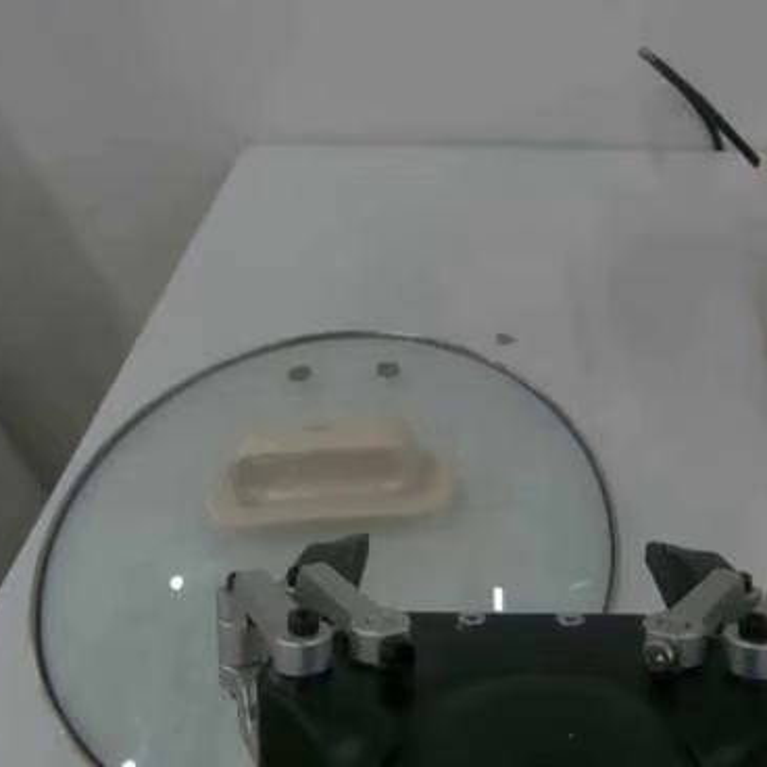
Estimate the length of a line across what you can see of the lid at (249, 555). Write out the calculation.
True size ~ 28.6 cm
Opposite edges: (36, 648), (566, 419)
Apparent size = sqrt((566 - 36)**2 + (648 - 419)**2) = 577 px
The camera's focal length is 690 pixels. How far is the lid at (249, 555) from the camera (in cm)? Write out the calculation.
Depth = focal length * true size / apparent size = 690 * 28.6 / 577 = 34.2 cm
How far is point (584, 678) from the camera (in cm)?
13.9
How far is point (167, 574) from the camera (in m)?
0.33
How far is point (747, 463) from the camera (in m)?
0.39
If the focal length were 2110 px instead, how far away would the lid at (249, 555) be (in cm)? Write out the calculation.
Depth = focal length * true size / apparent size = 2110 * 28.6 / 577 = 104.6 cm
